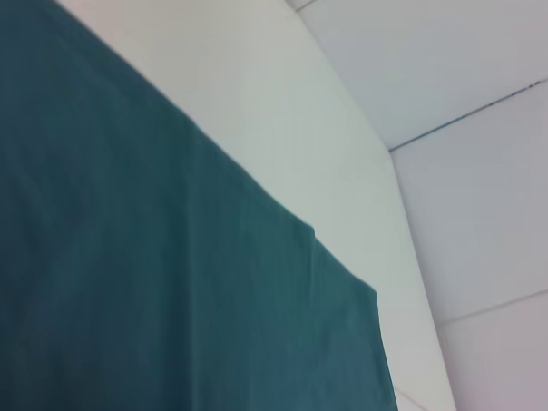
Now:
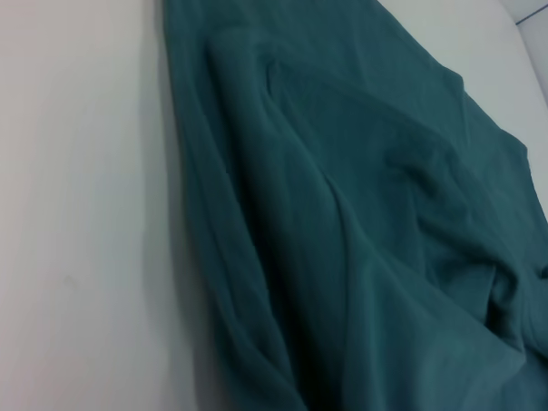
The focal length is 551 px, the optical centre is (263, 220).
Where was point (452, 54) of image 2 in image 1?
[312, 199]
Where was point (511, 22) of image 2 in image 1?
[384, 149]
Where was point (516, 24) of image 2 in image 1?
[389, 150]
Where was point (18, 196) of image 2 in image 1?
out of view
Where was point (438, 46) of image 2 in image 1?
[297, 193]
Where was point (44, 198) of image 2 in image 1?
out of view
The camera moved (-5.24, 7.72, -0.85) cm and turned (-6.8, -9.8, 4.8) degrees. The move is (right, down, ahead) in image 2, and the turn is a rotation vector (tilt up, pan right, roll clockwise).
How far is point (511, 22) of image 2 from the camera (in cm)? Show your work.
In image 1: (384, 149)
Lens distortion: small
Corrected for the turn = (384, 149) rotated by (6.8, 9.8, -4.8) degrees = (482, 60)
Disparity in y = 60 - 22 = 38 px
Pixels from centre = 60 - 220 = -160 px
Depth = (focal length * move down - pixels from centre * move ahead) / disparity = (551 * 7.72 - (-160) * (-0.85)) / 38 = (4253.72 - 136) / 38 = 4117.72 / 38 = 108.4 cm
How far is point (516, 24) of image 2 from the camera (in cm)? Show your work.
In image 1: (389, 150)
Lens distortion: small
Corrected for the turn = (389, 150) rotated by (6.8, 9.8, -4.8) degrees = (488, 61)
Disparity in y = 61 - 24 = 37 px
Pixels from centre = 61 - 220 = -159 px
Depth = (focal length * move down - pixels from centre * move ahead) / disparity = (551 * 7.72 - (-159) * (-0.85)) / 37 = (4253.72 - 135.15) / 37 = 4118.57 / 37 = 111.3 cm
